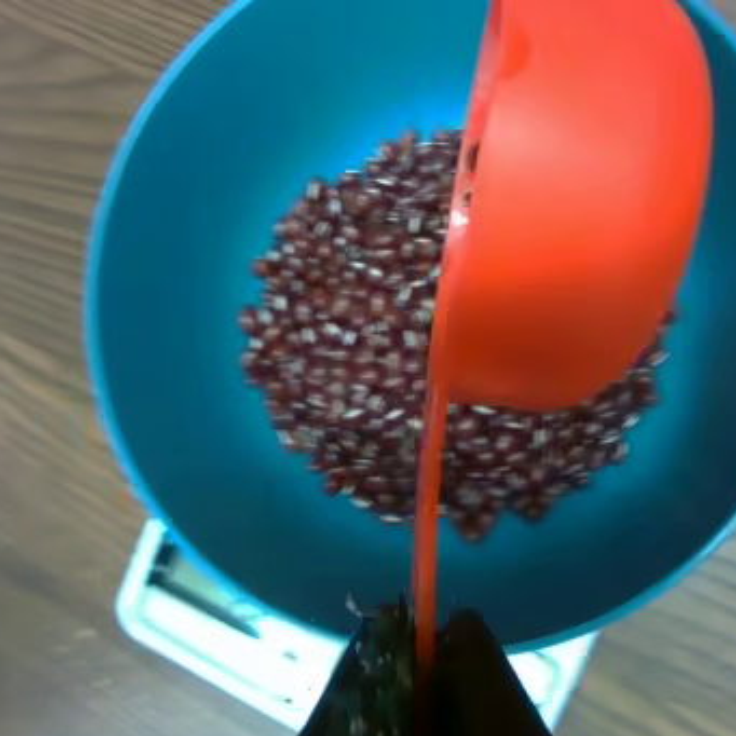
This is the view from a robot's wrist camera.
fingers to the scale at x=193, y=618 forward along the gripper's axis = 116 mm
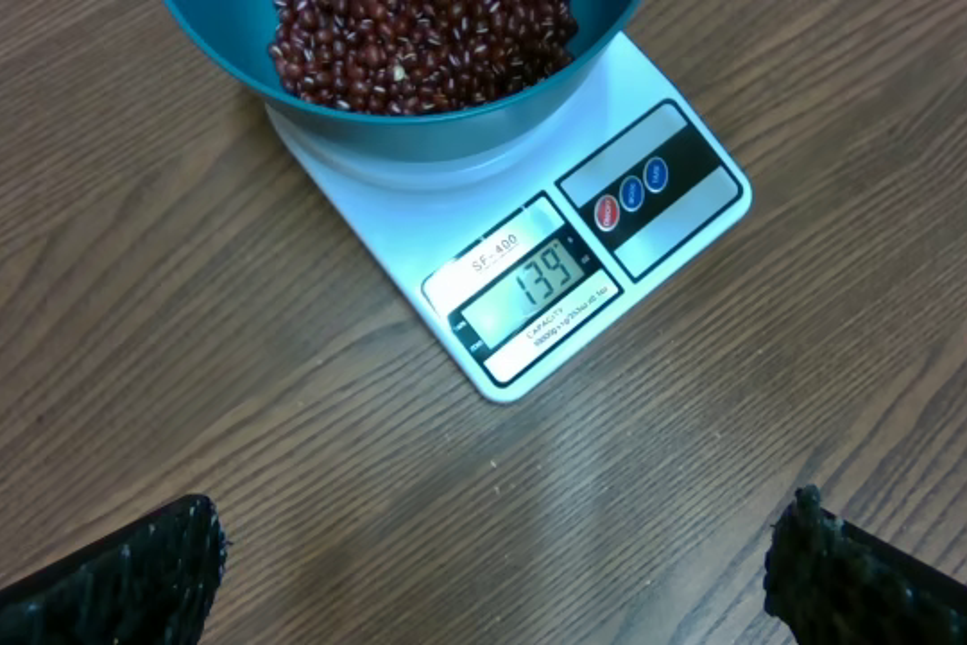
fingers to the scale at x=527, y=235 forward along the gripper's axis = 168 mm
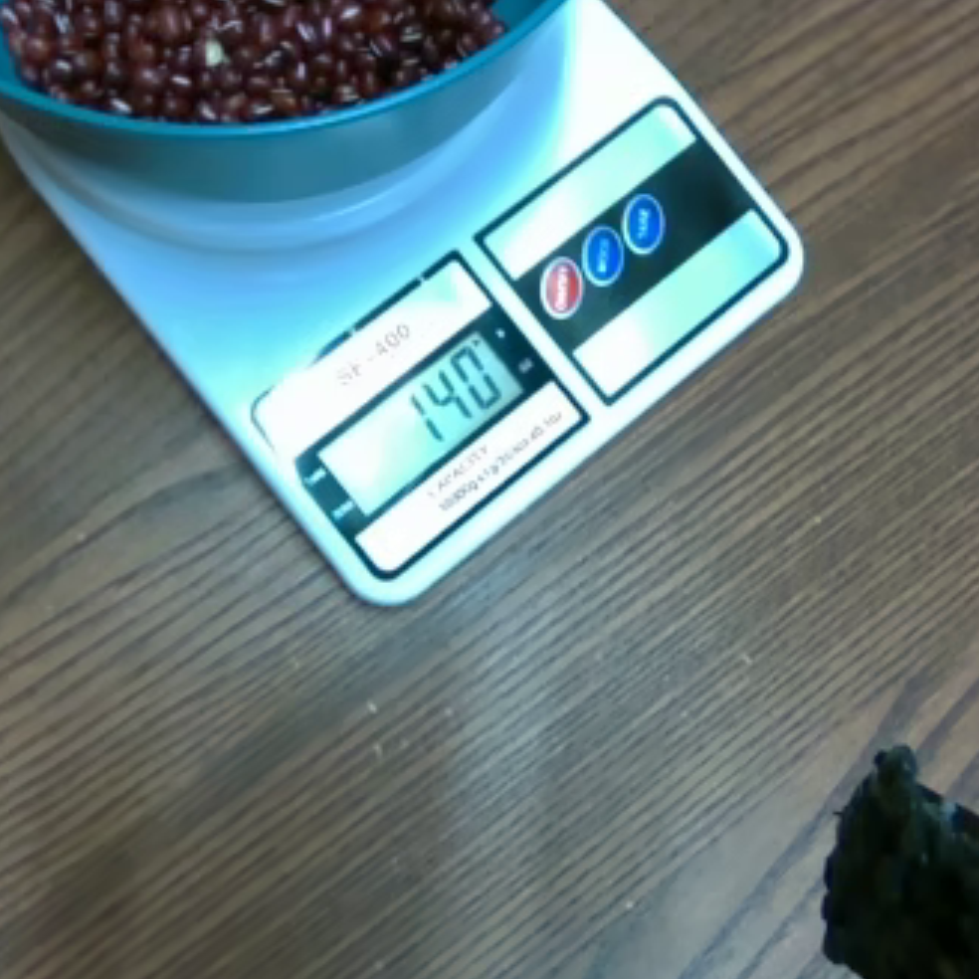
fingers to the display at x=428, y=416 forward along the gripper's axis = 155 mm
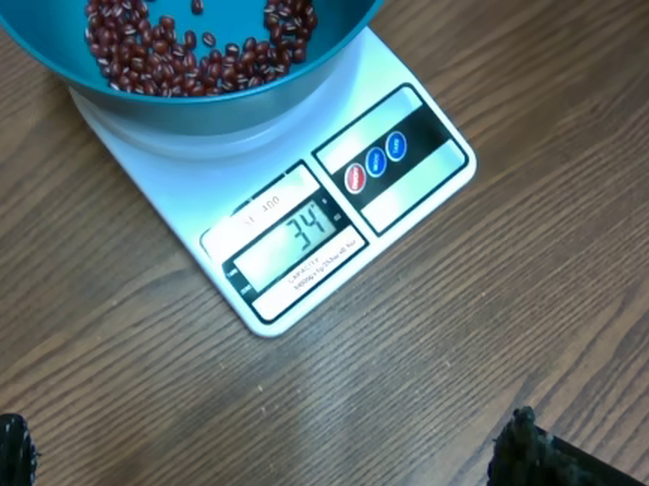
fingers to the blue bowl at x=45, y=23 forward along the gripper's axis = 159 mm
